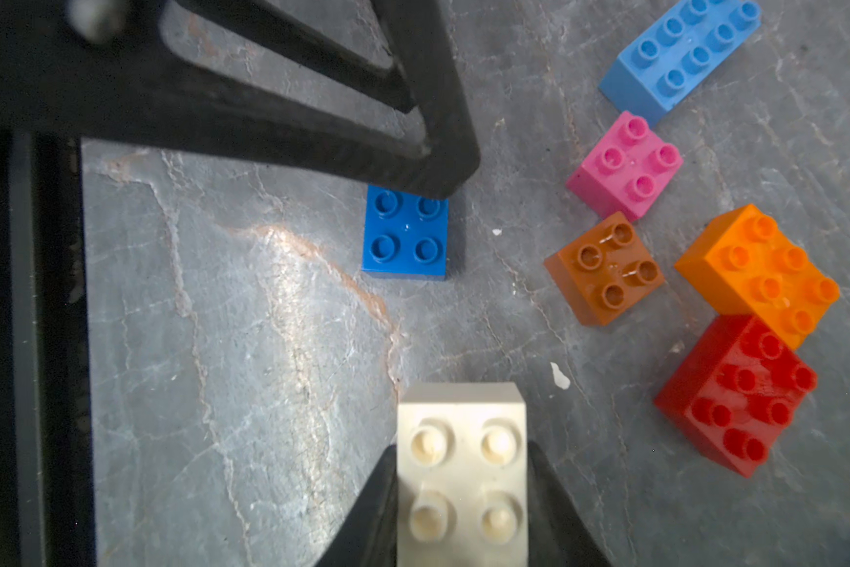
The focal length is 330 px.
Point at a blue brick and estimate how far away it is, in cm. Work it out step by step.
Pixel: (666, 62)
Opposite edges: (655, 22), (705, 76)
Size in the image = √((705 − 655)² + (76 − 22)²) = 74 px
Real size ≈ 3.1 cm
Depth = focal length × real size ÷ size in the image = 330 × 3.1 ÷ 74 = 13.8 cm
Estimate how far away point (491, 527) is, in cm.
7.6
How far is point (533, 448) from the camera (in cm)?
8.8
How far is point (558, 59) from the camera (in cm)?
16.1
